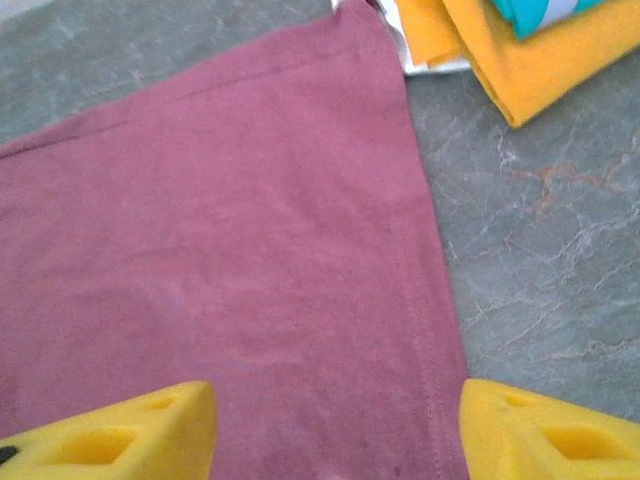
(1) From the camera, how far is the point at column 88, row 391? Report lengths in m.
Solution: Roughly 0.235 m.
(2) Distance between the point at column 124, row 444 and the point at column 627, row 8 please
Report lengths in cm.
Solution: 24.8 cm or so.
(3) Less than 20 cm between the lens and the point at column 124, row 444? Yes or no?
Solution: Yes
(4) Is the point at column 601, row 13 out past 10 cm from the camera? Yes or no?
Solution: Yes
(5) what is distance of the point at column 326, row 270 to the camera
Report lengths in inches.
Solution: Maybe 8.7 in.
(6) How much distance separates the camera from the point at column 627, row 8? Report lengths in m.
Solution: Looks like 0.186 m.
